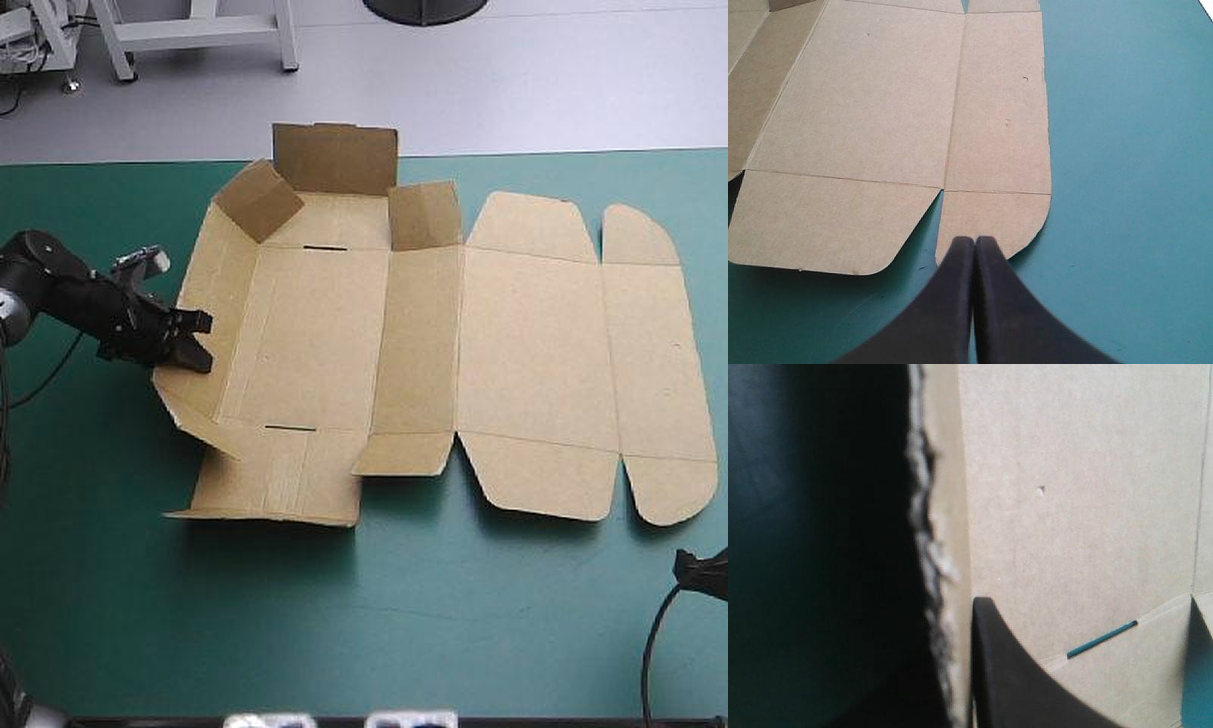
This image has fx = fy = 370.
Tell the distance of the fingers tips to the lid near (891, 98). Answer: 32.4 cm
